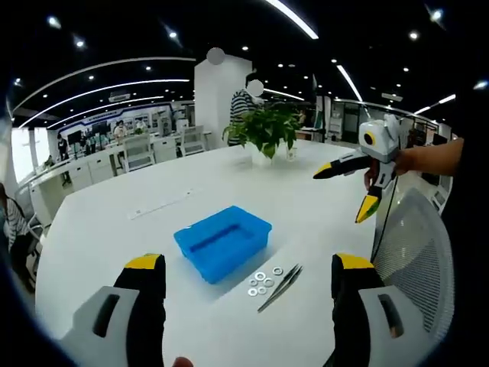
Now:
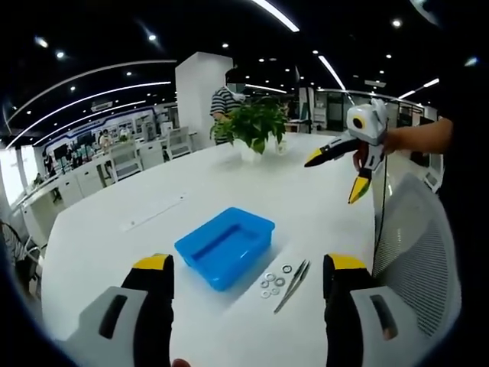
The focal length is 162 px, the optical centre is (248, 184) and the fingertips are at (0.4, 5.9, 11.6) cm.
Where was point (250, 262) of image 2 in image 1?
[243, 260]
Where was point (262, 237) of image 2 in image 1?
[258, 237]
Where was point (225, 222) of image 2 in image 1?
[225, 220]
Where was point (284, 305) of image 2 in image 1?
[270, 305]
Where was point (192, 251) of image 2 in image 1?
[190, 243]
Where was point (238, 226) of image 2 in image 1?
[238, 225]
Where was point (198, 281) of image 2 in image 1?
[192, 272]
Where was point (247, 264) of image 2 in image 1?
[240, 261]
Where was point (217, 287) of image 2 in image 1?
[209, 280]
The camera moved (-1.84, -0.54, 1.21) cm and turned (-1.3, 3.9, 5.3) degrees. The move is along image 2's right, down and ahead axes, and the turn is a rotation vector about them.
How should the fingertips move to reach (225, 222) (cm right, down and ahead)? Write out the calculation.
In image 1: (225, 220)
Lens distortion: small
Without the rotation = (225, 220) rotated by (1.3, -3.9, -5.3) degrees = (217, 219)
Shift in x = 217 - 225 = -8 px, too small to triangulate
Estimated depth ≈ 36.4 cm
Right of the camera ≈ -5.4 cm
Down from the camera ≈ 8.9 cm
From the fingertips = (right, down, depth) - fingertips = (-5.4, 8.9, 36.4) - (0.4, 5.9, 11.6) = (-5.8, 3.0, 24.8) cm
Between the fingers? no
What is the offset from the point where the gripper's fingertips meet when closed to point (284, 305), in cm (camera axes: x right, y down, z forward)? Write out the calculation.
In image 1: (270, 305)
Lens distortion: too large to triangulate
Estimated depth ≈ 19.6 cm
Right of the camera ≈ 5.7 cm
Down from the camera ≈ 18.9 cm
From the fingertips = (right, down, depth) - fingertips = (5.7, 18.9, 19.6) - (0.4, 5.9, 11.6) = (5.3, 13.0, 8.0) cm
Between the fingers? no
